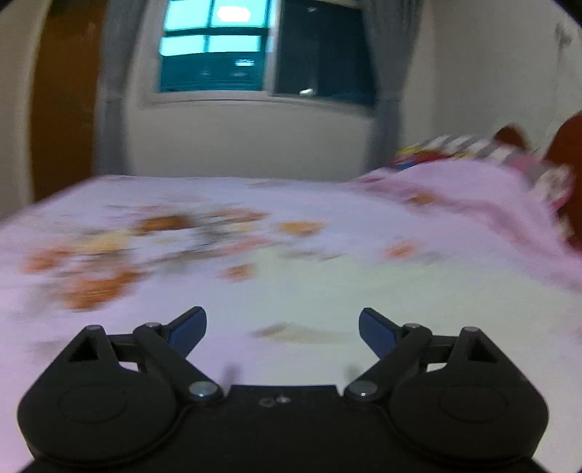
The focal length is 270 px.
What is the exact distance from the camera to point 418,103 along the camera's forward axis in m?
1.61

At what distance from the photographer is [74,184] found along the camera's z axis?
158.3cm

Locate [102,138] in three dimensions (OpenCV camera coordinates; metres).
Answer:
(-1.205, -0.712, 1.392)

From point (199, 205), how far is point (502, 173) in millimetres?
871

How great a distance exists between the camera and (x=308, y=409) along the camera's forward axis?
53mm

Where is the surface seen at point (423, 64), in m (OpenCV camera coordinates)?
(1.040, -1.363, 1.493)

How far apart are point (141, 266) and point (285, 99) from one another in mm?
1627

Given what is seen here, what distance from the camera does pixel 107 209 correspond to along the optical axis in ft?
1.88

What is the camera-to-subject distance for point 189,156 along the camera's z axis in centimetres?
164.3

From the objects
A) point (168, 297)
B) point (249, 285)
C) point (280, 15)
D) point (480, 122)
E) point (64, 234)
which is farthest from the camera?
point (280, 15)

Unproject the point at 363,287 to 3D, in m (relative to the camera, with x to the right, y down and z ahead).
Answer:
(0.097, 0.051, 0.321)

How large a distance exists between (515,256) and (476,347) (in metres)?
0.59

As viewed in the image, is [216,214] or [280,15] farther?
[280,15]

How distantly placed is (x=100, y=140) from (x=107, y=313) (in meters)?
1.75

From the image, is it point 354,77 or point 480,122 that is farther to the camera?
point 354,77

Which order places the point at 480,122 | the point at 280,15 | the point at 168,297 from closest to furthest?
1. the point at 168,297
2. the point at 480,122
3. the point at 280,15

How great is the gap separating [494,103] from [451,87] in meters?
0.46

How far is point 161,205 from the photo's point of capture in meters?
0.62

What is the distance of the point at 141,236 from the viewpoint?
42.9 centimetres

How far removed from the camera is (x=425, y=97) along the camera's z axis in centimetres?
159.2

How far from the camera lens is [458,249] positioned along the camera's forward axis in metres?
0.46

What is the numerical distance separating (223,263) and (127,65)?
182.0 centimetres
